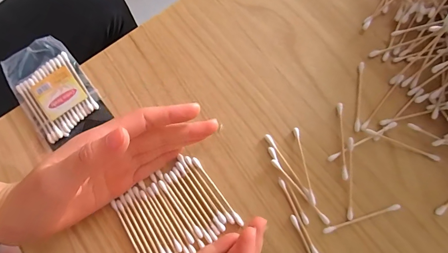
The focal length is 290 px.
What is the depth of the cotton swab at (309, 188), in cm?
26.4
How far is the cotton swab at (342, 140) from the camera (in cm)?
26.8
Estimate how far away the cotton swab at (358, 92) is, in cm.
28.0
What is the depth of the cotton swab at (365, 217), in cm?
25.1
